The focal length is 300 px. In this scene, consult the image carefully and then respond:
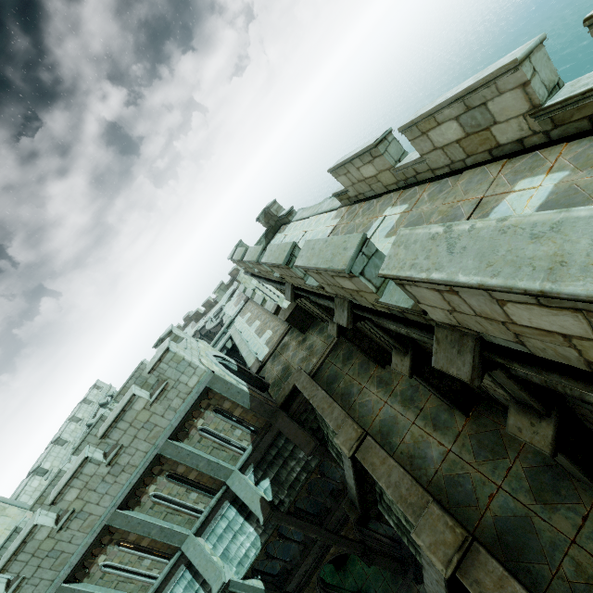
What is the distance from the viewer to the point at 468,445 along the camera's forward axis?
731 cm

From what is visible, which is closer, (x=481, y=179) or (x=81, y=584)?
(x=481, y=179)

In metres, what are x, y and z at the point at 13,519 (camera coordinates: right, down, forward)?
(-14.77, 11.63, 15.47)

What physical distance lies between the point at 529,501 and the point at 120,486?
13.2 m

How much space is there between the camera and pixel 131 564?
1230 cm

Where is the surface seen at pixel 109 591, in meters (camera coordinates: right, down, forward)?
(-7.57, 11.97, 12.02)

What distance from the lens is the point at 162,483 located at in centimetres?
1230

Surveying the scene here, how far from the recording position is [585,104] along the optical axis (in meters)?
3.85

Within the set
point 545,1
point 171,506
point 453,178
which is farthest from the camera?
point 545,1

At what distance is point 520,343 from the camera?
2.88m

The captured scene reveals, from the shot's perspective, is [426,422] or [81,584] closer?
[426,422]

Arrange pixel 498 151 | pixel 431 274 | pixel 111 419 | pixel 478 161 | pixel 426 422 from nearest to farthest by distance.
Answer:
pixel 431 274 < pixel 498 151 < pixel 478 161 < pixel 426 422 < pixel 111 419

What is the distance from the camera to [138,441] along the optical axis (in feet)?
37.9

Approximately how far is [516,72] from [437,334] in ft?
12.2

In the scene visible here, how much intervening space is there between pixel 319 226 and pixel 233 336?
17.6 meters

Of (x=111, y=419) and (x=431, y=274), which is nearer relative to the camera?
(x=431, y=274)

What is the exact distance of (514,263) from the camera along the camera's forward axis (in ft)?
7.11

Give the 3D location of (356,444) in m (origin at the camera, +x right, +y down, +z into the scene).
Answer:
(1.78, 4.40, 8.83)

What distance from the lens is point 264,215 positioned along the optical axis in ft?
54.2

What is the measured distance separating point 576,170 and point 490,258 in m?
2.95

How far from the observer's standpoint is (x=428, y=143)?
19.4 ft

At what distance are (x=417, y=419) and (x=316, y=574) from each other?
11.3 metres

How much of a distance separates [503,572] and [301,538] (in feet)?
38.4
